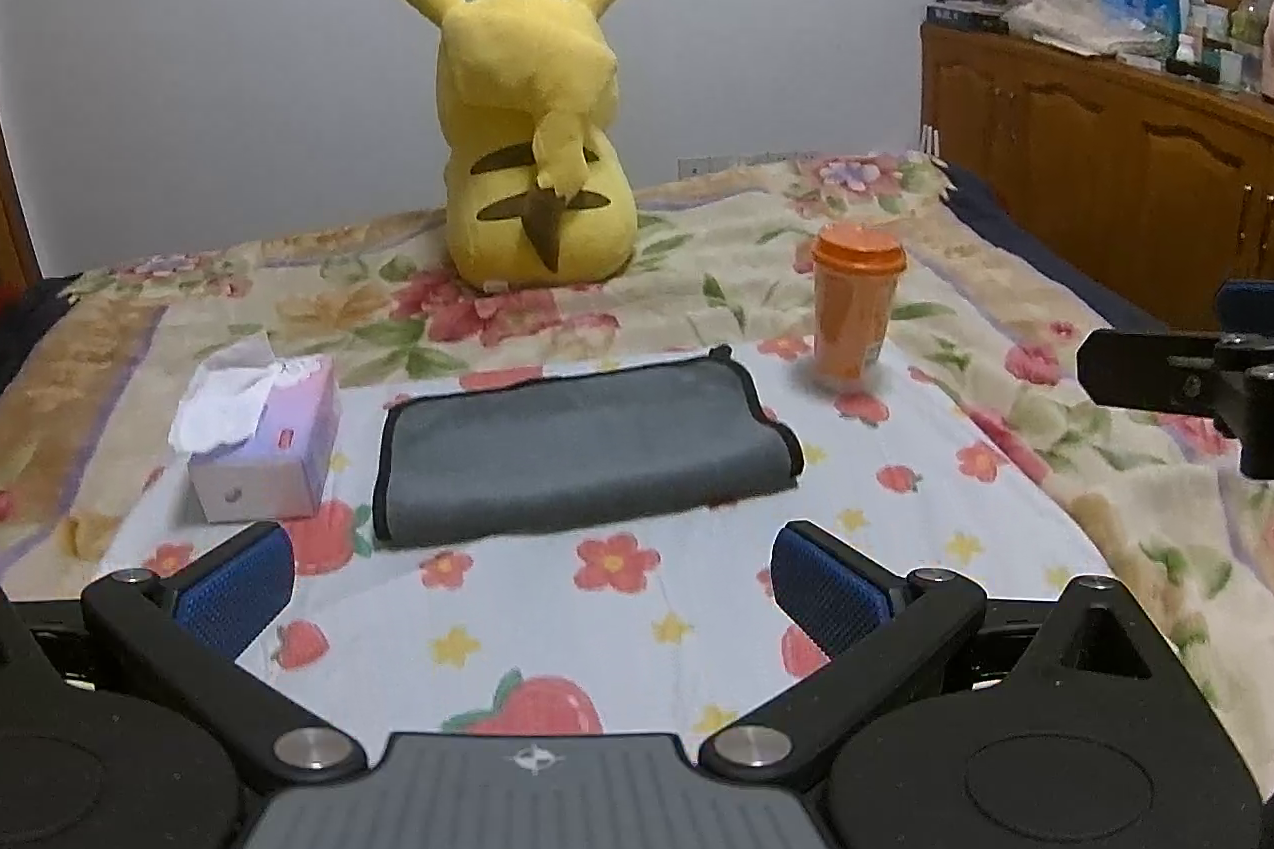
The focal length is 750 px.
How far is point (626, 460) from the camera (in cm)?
52.1
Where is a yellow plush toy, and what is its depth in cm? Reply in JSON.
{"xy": [535, 143], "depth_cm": 79.9}
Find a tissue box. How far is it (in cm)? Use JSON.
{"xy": [267, 444], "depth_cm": 49.8}
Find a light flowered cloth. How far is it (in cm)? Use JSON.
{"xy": [631, 623], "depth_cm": 41.0}
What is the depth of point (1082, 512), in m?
0.431
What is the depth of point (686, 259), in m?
0.924
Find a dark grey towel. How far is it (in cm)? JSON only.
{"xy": [577, 444], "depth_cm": 55.4}
